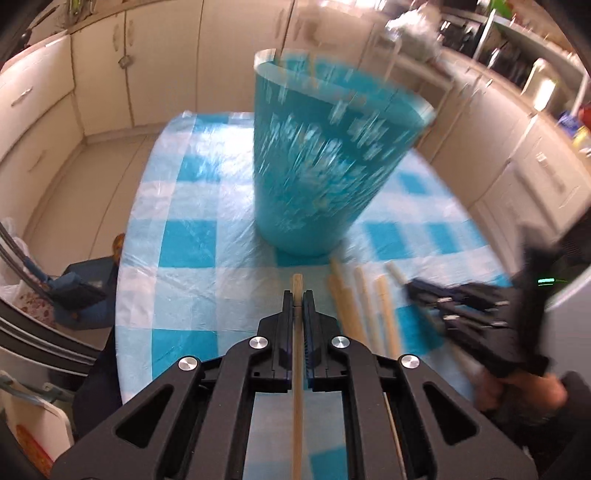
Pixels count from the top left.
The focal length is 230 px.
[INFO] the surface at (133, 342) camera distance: 13.6 cm.
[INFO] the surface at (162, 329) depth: 15.1 cm.
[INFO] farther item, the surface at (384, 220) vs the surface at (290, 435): The surface at (384, 220).
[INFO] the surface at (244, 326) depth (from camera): 17.1 cm.
